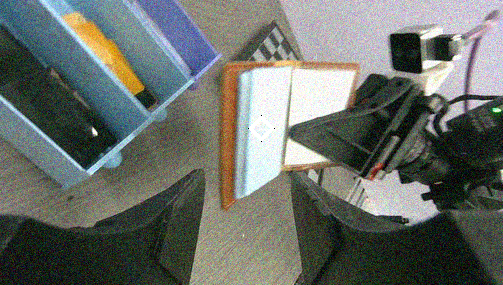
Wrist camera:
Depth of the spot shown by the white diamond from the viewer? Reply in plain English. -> The z-distance from the camera to the spot shown by the white diamond is 19.0cm.
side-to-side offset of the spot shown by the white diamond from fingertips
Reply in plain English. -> To line the gripper up with the spot shown by the white diamond, it needs to move 1.1cm to the right.
